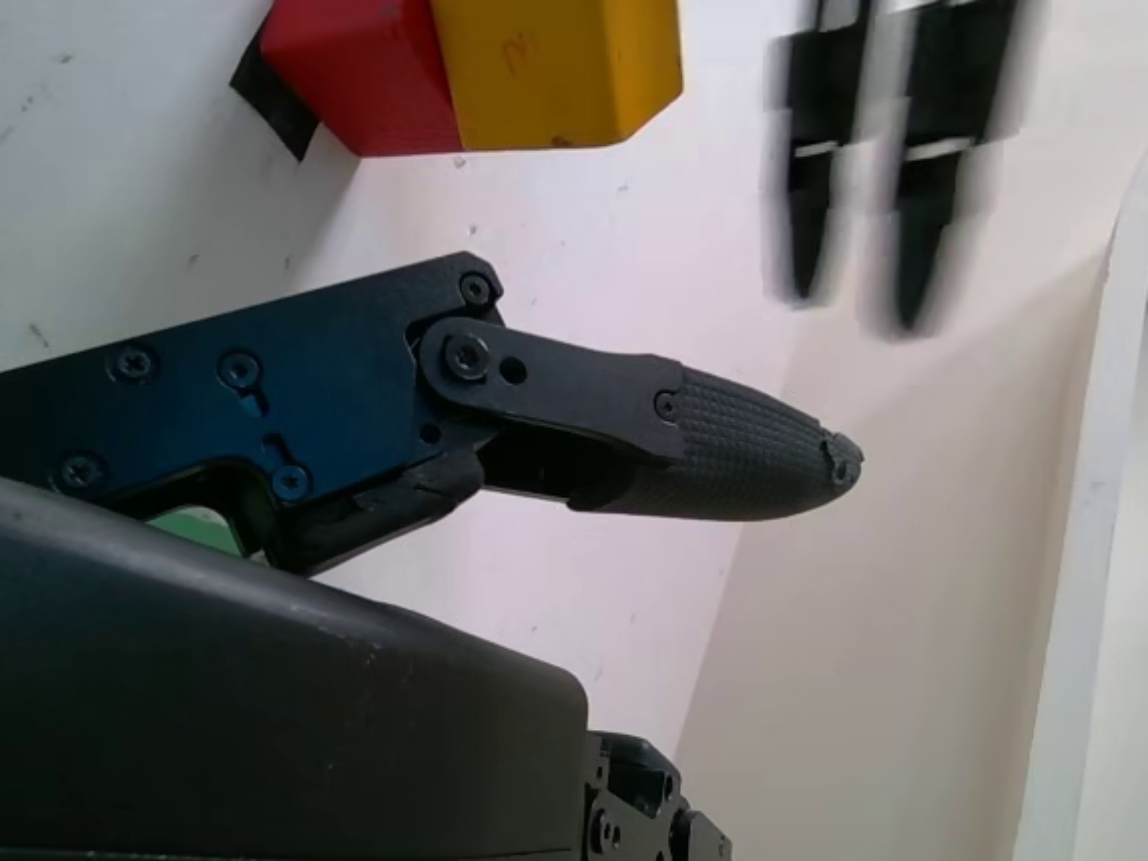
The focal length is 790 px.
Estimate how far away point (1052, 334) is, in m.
0.753
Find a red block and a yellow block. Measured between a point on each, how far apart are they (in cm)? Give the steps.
Red block: at (360, 61), depth ~ 19.1 cm
Yellow block: at (542, 71), depth ~ 18.0 cm
Offset in the image plane ~ 4.5 cm
Depth offset = 19.1 - 18.0 = 1.1 cm
Straight-line distance = sqrt(offset in the image plane**2 + depth offset**2) = sqrt(4.5**2 + 1.1**2) = 4.6 cm
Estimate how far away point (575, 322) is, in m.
0.367
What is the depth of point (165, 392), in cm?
7.5
